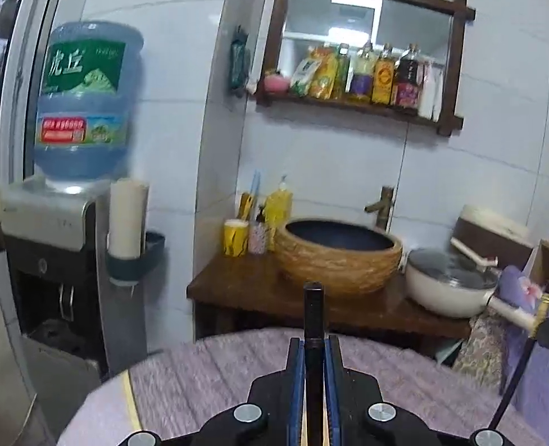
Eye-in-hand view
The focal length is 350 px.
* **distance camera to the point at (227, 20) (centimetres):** 83.7
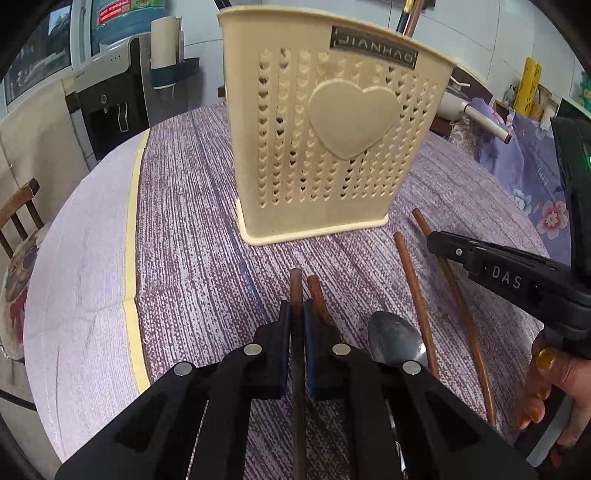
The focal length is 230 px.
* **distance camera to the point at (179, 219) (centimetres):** 18.1
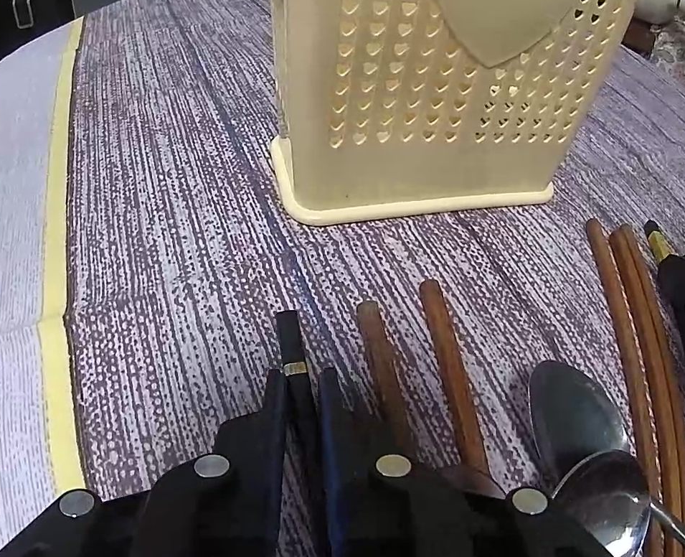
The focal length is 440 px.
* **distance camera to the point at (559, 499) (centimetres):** 9.7
